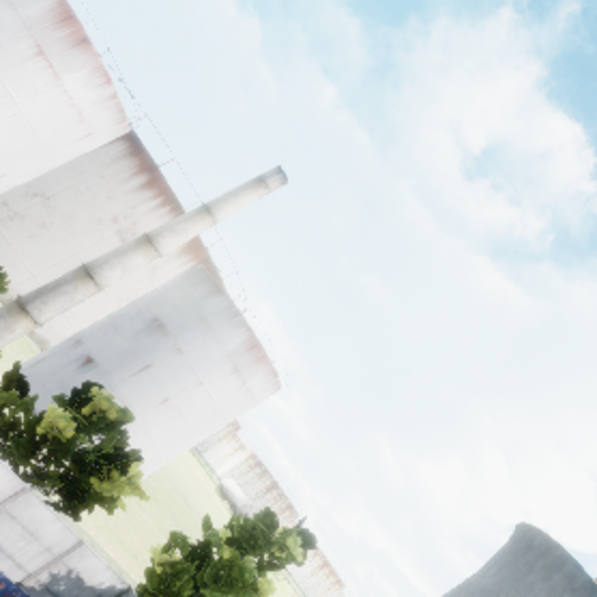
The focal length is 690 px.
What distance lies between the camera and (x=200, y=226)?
182 feet

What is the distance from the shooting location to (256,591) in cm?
2828

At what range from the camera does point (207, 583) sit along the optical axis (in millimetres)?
26438

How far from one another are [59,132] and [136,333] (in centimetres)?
1579

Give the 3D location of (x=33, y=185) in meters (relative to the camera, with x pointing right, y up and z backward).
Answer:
(-28.35, 11.30, -88.61)

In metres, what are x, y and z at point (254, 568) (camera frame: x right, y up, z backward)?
(-1.83, -11.60, -28.79)

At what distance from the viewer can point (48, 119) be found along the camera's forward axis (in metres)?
49.7

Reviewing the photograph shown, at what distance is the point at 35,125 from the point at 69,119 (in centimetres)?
209

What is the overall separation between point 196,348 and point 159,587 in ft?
104

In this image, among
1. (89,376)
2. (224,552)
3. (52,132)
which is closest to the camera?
(224,552)

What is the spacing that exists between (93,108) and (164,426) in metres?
23.5

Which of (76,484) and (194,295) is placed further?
(194,295)

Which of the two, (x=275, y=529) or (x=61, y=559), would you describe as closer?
(x=61, y=559)

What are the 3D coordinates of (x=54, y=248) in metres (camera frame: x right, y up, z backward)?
(-26.63, 4.53, -88.55)

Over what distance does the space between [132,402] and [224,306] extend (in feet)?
34.6

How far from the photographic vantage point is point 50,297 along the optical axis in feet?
173

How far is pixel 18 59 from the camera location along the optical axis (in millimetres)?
47697

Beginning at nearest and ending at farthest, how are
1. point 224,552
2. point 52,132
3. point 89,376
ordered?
point 224,552 < point 52,132 < point 89,376

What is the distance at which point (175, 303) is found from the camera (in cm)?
6010

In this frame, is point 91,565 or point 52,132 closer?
point 91,565

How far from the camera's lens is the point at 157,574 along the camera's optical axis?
2647 cm

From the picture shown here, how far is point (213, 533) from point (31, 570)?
23.7 feet

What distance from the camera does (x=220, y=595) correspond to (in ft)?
87.4
